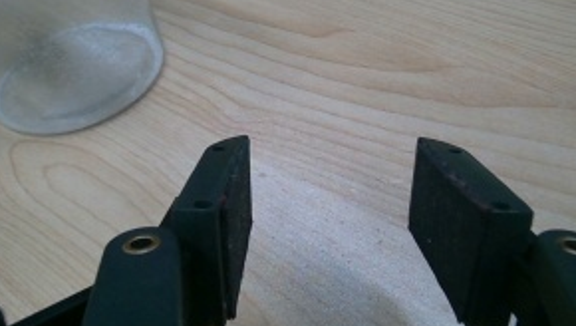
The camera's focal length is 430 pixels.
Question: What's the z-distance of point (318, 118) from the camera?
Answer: Maybe 6.6 in.

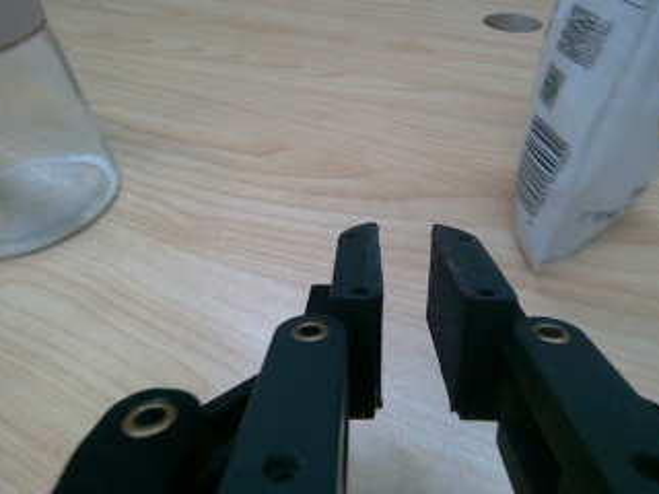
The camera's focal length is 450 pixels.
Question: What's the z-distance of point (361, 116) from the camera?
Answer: Maybe 10.4 in.

